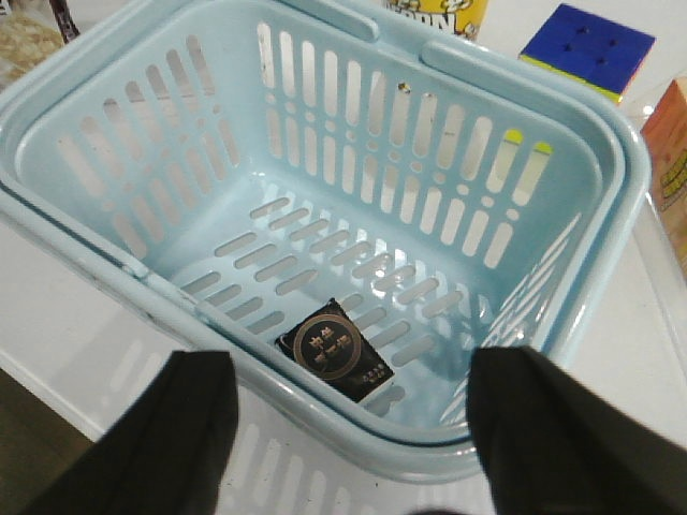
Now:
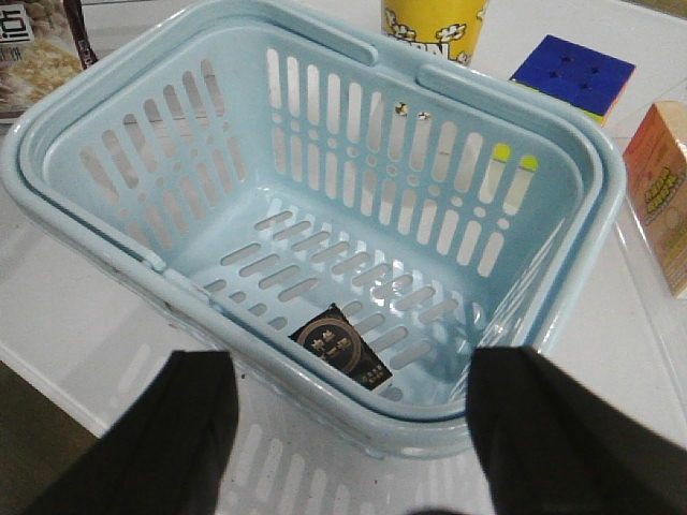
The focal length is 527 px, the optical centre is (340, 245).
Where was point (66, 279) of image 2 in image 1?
[53, 271]
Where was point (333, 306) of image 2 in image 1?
[332, 301]
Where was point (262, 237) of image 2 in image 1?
[258, 226]
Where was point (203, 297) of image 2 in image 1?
[188, 306]
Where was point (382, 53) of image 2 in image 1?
[383, 28]
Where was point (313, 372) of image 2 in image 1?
[307, 391]
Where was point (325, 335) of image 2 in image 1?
[324, 332]
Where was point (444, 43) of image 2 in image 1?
[451, 13]
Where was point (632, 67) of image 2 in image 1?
[652, 39]
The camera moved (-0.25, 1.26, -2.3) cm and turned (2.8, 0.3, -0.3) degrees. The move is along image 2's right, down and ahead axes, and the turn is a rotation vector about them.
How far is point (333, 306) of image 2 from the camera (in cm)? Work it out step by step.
In image 1: (332, 301)
Lens distortion: small
Corrected for the turn = (332, 301) rotated by (-2.8, -0.3, 0.3) degrees = (329, 327)
Parallax in y = 327 - 306 = 21 px
Pixels from centre = 327 - 245 = 82 px
Depth = (focal length × move down - pixels from centre × move ahead) / parallax = (527 × 1.26 - 82 × (-2.3)) / 21 = (664.02 - (-188.6)) / 21 = 852.62 / 21 = 40.6 cm
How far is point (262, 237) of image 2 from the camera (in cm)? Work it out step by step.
In image 1: (258, 226)
Lens distortion: small
Corrected for the turn = (258, 226) rotated by (-2.8, -0.3, 0.3) degrees = (255, 251)
Parallax in y = 251 - 237 = 14 px
Pixels from centre = 251 - 245 = 6 px
Depth = (focal length × move down - pixels from centre × move ahead) / parallax = (527 × 1.26 - 6 × (-2.3)) / 14 = (664.02 - (-13.8)) / 14 = 677.82 / 14 = 48.4 cm
